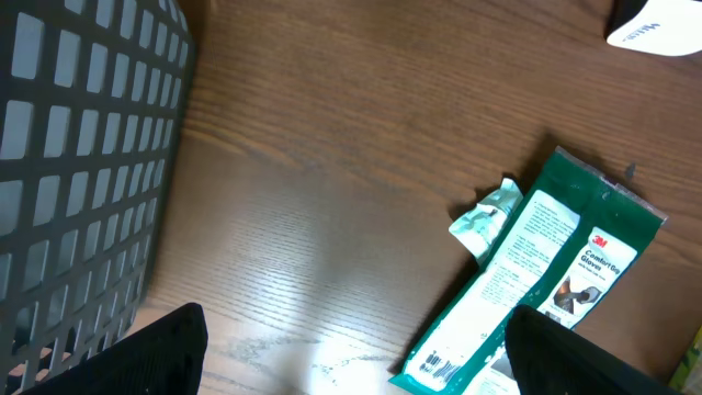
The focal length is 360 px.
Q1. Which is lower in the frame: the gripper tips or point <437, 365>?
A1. point <437, 365>

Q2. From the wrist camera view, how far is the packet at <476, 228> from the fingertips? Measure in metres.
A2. 0.293

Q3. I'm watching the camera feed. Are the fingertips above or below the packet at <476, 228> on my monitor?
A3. below

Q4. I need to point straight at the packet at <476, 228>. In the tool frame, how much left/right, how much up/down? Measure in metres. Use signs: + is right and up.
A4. [0.125, -0.114]

